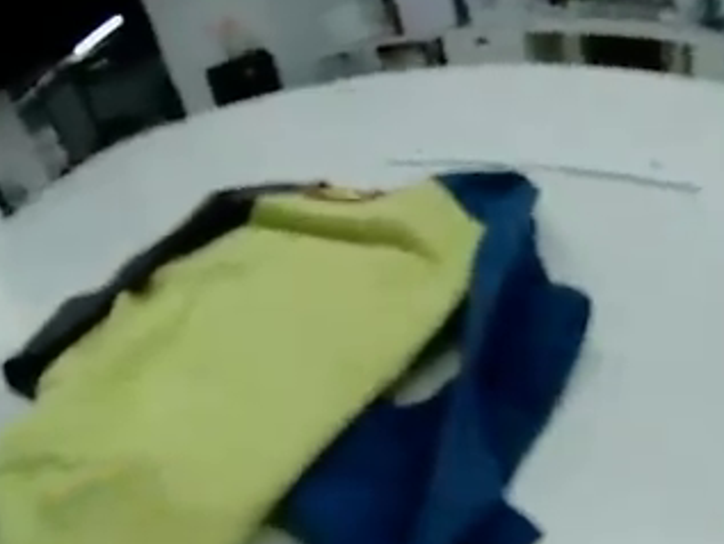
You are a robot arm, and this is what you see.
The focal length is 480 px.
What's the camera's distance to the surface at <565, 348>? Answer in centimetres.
About 19.1 cm

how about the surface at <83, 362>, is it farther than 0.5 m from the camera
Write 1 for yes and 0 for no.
0

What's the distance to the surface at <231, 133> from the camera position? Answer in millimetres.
About 906 mm

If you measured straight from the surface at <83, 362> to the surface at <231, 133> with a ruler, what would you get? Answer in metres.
About 0.705 m

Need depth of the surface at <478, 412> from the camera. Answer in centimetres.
About 16.7 cm

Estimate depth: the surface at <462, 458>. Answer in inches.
About 5.8 in

